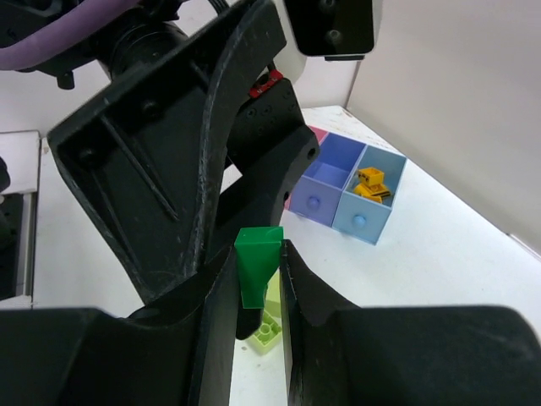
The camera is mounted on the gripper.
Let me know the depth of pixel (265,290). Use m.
0.148
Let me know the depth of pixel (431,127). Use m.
0.697
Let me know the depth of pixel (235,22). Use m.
0.128
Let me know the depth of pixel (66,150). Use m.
0.123
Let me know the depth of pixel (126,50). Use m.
0.172
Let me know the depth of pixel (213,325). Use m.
0.080
